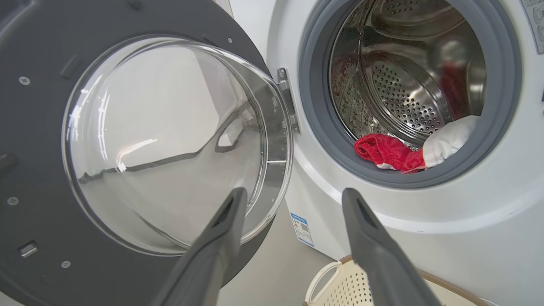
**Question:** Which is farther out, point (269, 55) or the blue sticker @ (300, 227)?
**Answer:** blue sticker @ (300, 227)

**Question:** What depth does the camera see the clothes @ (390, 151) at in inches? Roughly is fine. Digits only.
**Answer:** 17

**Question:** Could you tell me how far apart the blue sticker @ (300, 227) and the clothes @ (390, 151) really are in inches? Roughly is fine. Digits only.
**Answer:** 14

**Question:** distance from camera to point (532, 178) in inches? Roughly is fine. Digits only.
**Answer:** 10

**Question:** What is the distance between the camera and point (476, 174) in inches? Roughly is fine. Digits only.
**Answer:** 11

